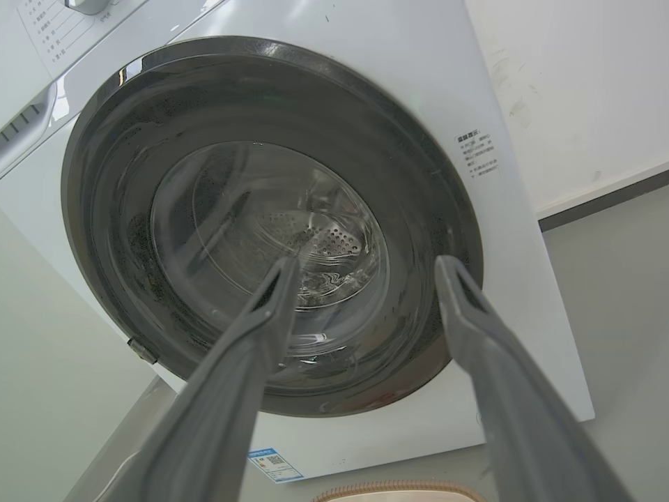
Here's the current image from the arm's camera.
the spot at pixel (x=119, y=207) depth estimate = 41.5 centimetres
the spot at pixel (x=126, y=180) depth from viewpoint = 40.1 centimetres
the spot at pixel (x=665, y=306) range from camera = 59.0 centimetres
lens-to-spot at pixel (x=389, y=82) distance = 29.4 centimetres
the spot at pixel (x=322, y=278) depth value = 48.8 centimetres
